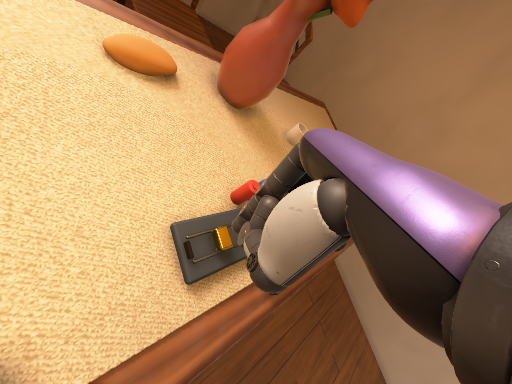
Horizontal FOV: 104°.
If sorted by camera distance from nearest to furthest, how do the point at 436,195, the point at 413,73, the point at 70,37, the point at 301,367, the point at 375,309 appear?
1. the point at 436,195
2. the point at 70,37
3. the point at 301,367
4. the point at 413,73
5. the point at 375,309

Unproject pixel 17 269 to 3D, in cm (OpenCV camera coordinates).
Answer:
(-33.1, 10.7, 27.6)

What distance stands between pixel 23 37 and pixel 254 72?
0.507 meters

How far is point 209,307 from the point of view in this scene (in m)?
0.419

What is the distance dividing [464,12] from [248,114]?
5.763ft

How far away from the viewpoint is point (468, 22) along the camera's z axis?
131.8cm

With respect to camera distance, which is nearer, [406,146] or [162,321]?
[162,321]

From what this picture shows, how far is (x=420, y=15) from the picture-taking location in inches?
58.05

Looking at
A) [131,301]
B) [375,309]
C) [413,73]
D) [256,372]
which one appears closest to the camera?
[131,301]

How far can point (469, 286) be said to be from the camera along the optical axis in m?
0.063

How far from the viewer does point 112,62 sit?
49.3 centimetres

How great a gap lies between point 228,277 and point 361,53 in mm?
2171

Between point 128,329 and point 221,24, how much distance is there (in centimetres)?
315.2

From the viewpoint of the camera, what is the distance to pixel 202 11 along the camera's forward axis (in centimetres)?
226.2

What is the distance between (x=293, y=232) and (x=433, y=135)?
194.3 cm

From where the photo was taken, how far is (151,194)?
16.98 inches

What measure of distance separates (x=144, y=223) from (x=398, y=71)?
6.860ft

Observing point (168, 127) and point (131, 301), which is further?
point (168, 127)

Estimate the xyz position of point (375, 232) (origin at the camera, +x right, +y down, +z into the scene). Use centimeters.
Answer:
(5.5, 1.9, 9.1)

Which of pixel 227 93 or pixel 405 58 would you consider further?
pixel 405 58

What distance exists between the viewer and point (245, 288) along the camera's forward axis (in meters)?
0.499

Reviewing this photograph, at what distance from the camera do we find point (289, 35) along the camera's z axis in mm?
568

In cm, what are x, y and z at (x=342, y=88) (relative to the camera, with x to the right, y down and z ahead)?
(82.7, -99.0, 190.2)
